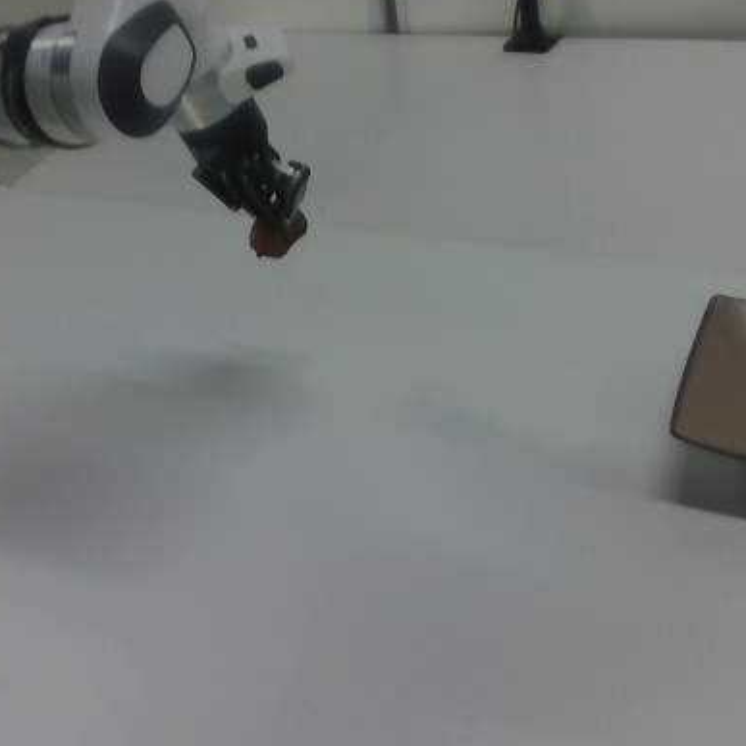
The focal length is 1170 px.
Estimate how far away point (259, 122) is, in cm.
104.1
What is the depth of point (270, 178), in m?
1.066
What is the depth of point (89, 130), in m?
0.897
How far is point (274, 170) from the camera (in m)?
1.059
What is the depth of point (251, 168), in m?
1.064
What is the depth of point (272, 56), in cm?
98.4
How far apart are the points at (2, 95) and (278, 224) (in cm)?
31.2
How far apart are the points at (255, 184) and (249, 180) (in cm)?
0.9
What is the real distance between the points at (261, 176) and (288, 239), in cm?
9.4
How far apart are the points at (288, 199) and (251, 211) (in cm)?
6.4
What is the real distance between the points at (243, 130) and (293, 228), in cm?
14.0
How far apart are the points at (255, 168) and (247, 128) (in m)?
0.046
